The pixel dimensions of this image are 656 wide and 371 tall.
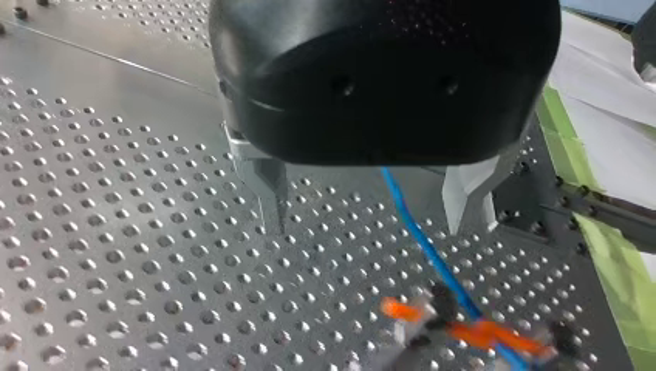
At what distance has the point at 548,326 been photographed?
1.066 feet

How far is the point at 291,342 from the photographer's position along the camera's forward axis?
10.09 inches

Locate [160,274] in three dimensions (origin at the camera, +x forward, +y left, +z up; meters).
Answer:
(0.260, 0.095, -0.041)

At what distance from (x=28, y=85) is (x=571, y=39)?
842 millimetres

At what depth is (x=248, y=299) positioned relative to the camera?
0.875 feet

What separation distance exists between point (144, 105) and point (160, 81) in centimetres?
3.7

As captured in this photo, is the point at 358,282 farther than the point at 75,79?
No

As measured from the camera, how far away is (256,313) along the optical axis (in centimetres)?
26.1

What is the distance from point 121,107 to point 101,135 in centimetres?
3.3

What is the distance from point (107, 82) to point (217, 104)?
0.081 m

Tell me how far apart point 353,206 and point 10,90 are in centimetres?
25.0

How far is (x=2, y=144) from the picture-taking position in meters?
0.286

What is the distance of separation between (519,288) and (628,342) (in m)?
0.088

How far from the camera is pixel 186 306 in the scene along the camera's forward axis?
0.825 feet

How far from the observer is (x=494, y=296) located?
33.2 centimetres

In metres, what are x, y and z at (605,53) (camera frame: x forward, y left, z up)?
(0.861, -0.498, 0.269)

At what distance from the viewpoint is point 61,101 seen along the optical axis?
33.1 cm

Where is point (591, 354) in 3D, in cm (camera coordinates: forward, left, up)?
(32.0, -17.6, -10.5)

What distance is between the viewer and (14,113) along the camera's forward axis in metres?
0.307

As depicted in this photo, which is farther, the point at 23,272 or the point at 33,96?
the point at 33,96

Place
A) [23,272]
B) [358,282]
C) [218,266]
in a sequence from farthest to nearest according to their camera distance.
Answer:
[358,282], [218,266], [23,272]

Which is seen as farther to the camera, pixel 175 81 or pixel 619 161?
pixel 619 161

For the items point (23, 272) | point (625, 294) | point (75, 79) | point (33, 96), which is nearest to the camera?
point (23, 272)
